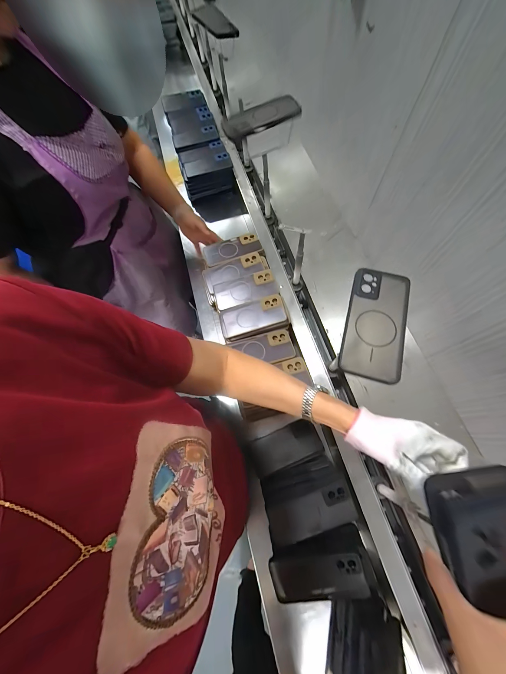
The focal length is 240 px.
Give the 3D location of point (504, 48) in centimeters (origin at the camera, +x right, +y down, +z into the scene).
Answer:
(30.3, -34.7, 29.2)

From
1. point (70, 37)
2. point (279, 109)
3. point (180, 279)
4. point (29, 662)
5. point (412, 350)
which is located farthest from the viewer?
point (70, 37)

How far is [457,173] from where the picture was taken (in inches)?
15.35

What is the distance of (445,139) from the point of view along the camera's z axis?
396 millimetres

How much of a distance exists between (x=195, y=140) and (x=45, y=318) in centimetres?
105.8

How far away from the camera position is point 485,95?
32.6 centimetres

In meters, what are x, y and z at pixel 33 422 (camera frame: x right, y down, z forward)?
(-0.136, 0.053, 0.150)

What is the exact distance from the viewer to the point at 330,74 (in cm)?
64.0

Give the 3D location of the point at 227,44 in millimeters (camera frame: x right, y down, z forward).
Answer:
(-74, -851, 706)

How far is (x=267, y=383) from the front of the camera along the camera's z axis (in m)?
0.36

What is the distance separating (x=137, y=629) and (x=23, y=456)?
0.14 meters

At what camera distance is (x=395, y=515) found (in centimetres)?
55.1

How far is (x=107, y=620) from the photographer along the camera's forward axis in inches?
6.15

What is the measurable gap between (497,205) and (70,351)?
0.55 m

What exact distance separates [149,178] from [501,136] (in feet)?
2.75

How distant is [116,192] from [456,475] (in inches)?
31.35

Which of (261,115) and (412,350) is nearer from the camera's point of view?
(261,115)

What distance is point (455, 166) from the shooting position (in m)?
0.39

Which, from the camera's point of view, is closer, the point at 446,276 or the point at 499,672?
the point at 499,672

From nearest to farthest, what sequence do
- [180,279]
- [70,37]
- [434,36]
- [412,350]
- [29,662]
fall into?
1. [29,662]
2. [434,36]
3. [412,350]
4. [180,279]
5. [70,37]

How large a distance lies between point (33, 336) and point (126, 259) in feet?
1.95

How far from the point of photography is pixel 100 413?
0.18m

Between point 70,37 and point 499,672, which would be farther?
point 70,37
